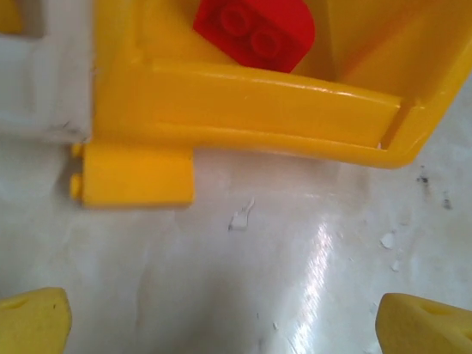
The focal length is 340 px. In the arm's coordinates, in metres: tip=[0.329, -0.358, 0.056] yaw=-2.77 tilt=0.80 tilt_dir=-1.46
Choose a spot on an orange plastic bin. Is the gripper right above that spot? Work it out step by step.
Orange plastic bin: at (400, 42)
Going straight down, the gripper lands at: (198, 304)
Gap right in the image ≈ 0.070 m
Gap up in the image ≈ 0.099 m
Image right, in the arm's axes = (cos(yaw), sin(yaw)) = (cos(-2.77), sin(-2.77)) = (-0.932, -0.363)
Image up, in the arm's axes = (-sin(yaw), cos(yaw)) = (0.363, -0.932)
Move = gap right × image right + gap up × image up = 0.070 × (-0.932, -0.363) + 0.099 × (0.363, -0.932) = (-0.029, -0.118) m
New position = tip + move = (0.329, -0.358) + (-0.029, -0.118) = (0.300, -0.476) m
Distance to move = √((-0.029)² + (-0.118)²) = 0.122 m
Lined up (within 0.02 m)? 0.122 ≥ 0.02, so no
